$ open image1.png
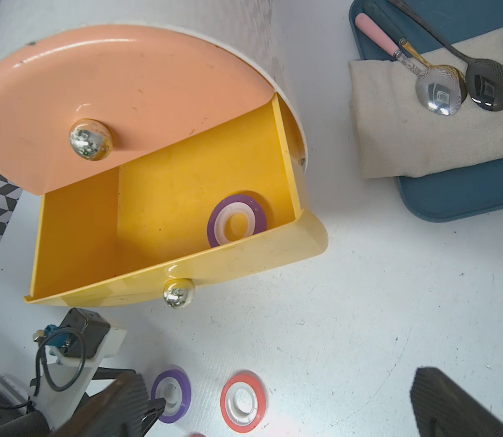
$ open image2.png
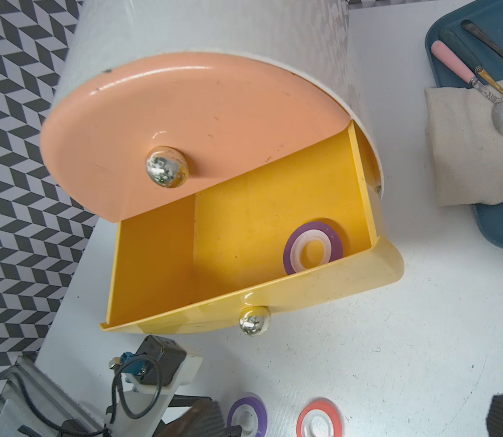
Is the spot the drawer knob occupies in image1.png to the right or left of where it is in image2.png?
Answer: Left.
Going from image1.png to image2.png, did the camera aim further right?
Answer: No.
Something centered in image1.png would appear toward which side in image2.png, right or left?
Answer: Right.
